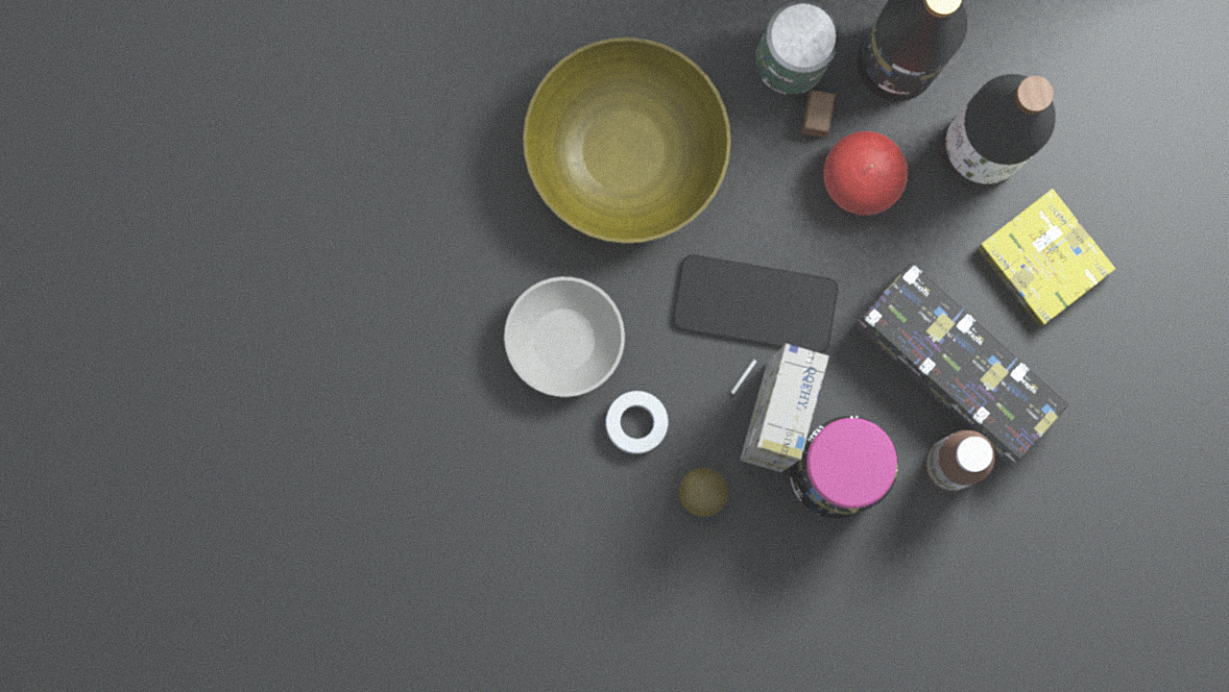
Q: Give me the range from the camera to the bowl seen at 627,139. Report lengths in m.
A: 3.13 m.
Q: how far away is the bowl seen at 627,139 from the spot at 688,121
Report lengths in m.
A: 0.06 m.
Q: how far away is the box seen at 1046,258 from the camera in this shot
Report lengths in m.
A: 3.11 m.
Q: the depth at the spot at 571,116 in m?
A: 3.13 m.
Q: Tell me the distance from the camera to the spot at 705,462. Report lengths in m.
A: 3.11 m.
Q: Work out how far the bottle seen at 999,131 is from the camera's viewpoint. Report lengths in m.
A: 2.94 m.
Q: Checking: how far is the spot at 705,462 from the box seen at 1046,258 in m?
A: 0.37 m.
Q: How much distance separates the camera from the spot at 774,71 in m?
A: 3.07 m.
